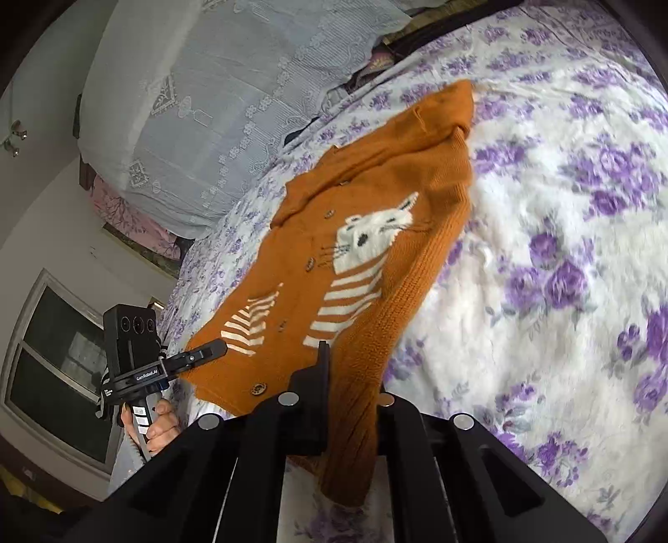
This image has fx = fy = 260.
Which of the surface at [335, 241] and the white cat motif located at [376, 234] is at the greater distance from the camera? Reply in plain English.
The surface at [335, 241], I'd say.
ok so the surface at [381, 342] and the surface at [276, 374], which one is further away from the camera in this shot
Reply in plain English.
The surface at [276, 374] is the farther one.
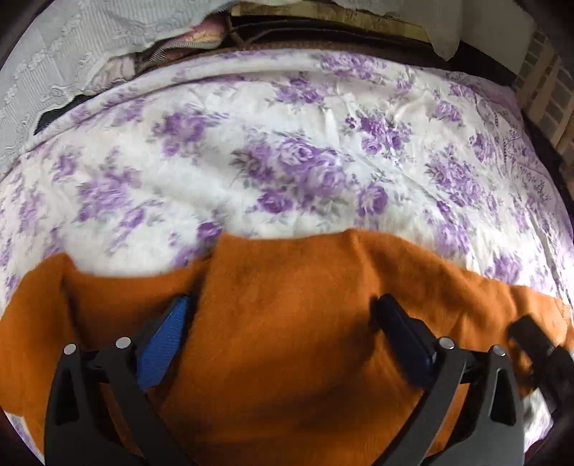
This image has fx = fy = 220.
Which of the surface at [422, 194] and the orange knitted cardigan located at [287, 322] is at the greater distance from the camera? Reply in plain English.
The surface at [422, 194], I'd say.
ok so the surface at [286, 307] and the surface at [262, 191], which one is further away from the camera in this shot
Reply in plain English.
The surface at [262, 191] is the farther one.
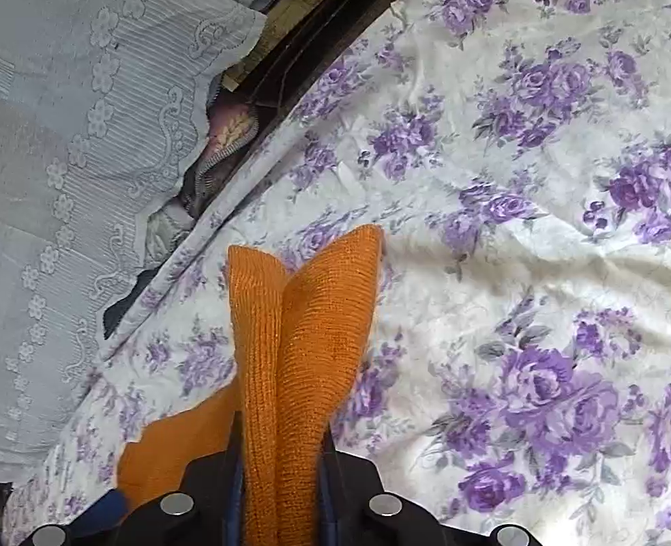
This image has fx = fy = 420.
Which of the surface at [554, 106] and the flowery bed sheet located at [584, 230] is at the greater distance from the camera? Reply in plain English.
The surface at [554, 106], I'd say.
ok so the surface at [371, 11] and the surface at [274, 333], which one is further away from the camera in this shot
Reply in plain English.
The surface at [371, 11] is the farther one.
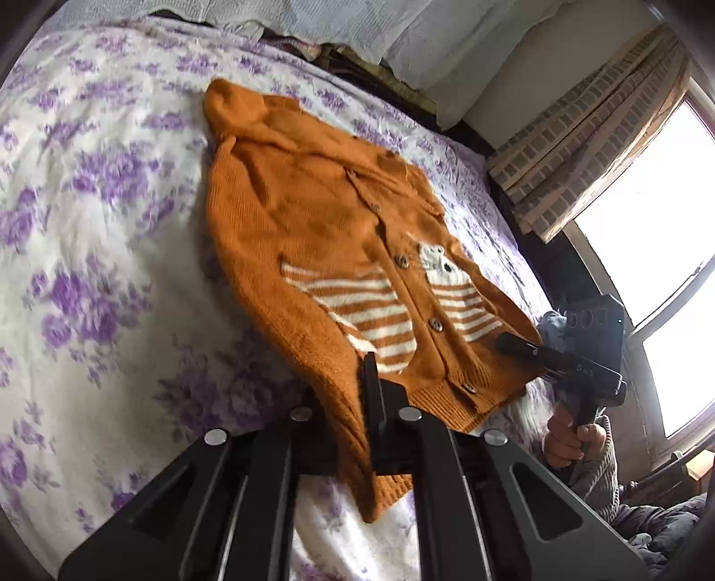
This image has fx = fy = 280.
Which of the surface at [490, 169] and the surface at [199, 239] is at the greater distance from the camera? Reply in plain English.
The surface at [490, 169], I'd say.
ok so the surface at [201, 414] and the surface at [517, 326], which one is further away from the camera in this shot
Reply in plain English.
The surface at [517, 326] is the farther one.
